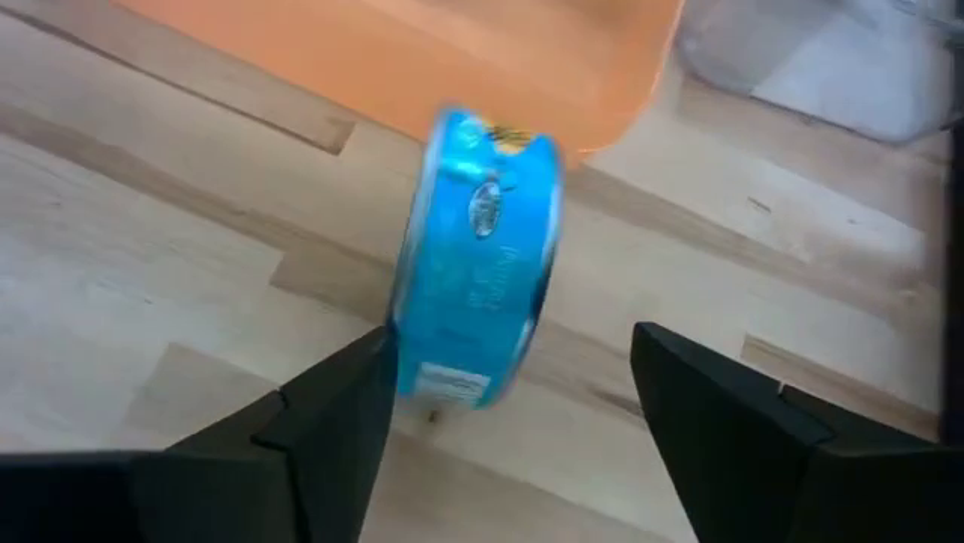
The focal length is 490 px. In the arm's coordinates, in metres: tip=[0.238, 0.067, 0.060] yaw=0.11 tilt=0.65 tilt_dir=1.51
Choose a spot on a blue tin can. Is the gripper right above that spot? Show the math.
Blue tin can: at (479, 257)
Going straight down, the gripper lands at: (526, 350)
Error right in the image ≈ -0.011 m
Error up in the image ≈ 0.017 m
Image right, in the arm's axes = (cos(yaw), sin(yaw)) = (cos(0.11), sin(0.11)) = (0.994, 0.110)
Image up, in the arm's axes = (-sin(yaw), cos(yaw)) = (-0.110, 0.994)
Move = error right × image right + error up × image up = -0.011 × (0.994, 0.110) + 0.017 × (-0.110, 0.994) = (-0.013, 0.016) m
Target = tip + move = (0.238, 0.067) + (-0.013, 0.016) = (0.225, 0.083) m
Length of the move = √((-0.013)² + 0.016²) = 0.021 m
Lined up (within 0.02 m)? 0.021 ≥ 0.02, so no
